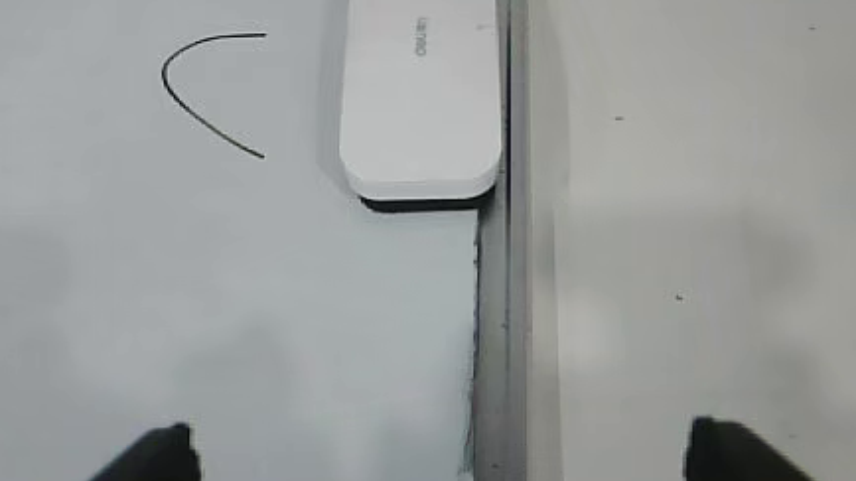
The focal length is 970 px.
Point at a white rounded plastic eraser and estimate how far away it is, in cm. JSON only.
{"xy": [423, 103], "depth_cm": 38.3}
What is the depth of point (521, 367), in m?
0.341
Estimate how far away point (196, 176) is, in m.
0.390
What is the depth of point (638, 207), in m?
0.387
